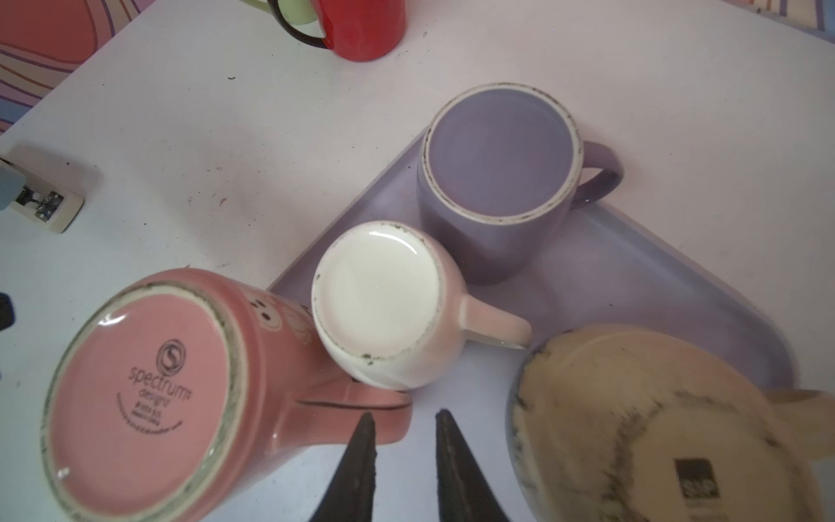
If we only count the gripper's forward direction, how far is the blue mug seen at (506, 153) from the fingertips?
Approx. 0.084 m.
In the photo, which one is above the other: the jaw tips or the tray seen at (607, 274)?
The tray seen at (607, 274).
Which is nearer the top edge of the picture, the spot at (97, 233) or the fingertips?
The spot at (97, 233).
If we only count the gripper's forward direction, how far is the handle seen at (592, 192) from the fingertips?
Approx. 0.125 m.
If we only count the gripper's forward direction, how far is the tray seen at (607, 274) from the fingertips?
Approx. 0.108 m.
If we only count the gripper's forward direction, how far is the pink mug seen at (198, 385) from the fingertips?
Approx. 0.011 m.
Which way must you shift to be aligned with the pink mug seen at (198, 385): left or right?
left
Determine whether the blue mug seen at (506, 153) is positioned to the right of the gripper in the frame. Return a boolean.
true
